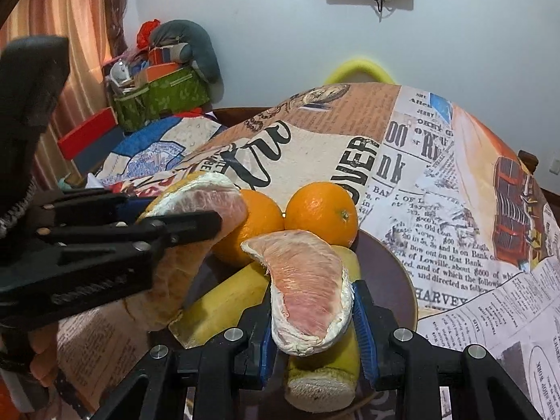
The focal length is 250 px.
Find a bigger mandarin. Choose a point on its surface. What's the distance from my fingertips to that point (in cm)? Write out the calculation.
Where the fingertips would meet: at (317, 296), depth ≈ 12.9 cm
Bigger mandarin: at (321, 208), depth ≈ 18.5 cm
Ahead = object depth - fingertip depth = 18.5 - 12.9 = 5.6 cm
Right of the fingertips ≈ 0.4 cm
Down from the fingertips ≈ -5.1 cm
Distance = sqrt(ahead^2 + right^2 + down^2) = sqrt(5.6^2 + 0.4^2 + (-5.1)^2) = 7.6 cm
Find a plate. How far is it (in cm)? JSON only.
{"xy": [265, 410], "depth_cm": 10.3}
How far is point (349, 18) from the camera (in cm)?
87.8
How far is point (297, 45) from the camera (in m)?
1.057
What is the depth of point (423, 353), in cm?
6.5
